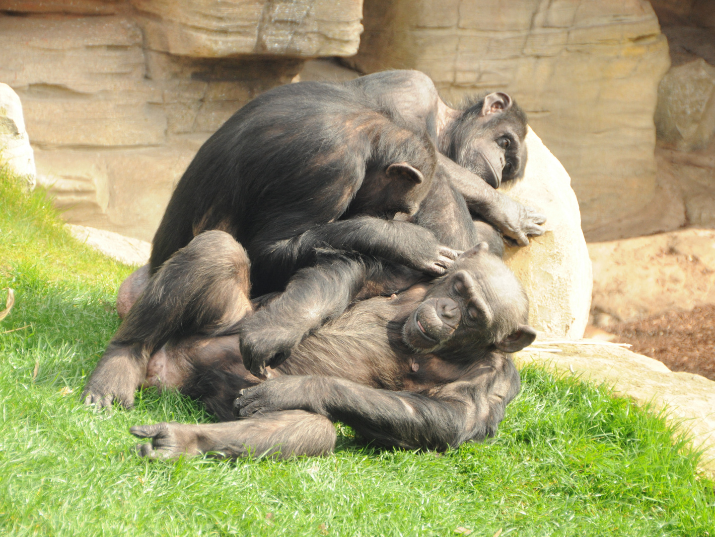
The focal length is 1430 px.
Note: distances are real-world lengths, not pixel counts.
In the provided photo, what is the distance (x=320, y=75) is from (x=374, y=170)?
527 inches

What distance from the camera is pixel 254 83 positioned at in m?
18.2

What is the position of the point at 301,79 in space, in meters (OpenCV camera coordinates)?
(-0.80, -2.68, 20.33)

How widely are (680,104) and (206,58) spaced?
36.3 ft

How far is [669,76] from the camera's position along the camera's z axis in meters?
25.1

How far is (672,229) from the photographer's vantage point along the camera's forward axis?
23.4 metres

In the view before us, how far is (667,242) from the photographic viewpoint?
2267cm

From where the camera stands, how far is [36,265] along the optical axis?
990cm

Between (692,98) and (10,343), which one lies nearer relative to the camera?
(10,343)

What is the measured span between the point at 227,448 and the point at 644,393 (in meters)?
3.55

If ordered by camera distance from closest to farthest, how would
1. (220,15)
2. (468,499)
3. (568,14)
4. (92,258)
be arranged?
(468,499) < (92,258) < (220,15) < (568,14)

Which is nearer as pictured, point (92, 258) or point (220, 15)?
point (92, 258)

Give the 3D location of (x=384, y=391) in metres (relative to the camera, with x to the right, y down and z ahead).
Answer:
(0.13, 0.58, 6.76)

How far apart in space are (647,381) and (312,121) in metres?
3.13

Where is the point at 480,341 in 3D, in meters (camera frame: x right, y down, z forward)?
(0.62, 0.37, 7.21)

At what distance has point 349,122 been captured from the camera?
7.54 meters

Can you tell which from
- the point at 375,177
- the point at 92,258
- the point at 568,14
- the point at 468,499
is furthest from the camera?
the point at 568,14

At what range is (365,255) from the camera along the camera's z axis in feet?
25.1

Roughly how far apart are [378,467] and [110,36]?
434 inches

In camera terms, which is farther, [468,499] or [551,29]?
[551,29]

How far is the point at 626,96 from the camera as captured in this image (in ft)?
75.3

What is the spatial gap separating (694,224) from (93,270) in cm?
1436

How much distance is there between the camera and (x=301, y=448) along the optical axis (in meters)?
6.17
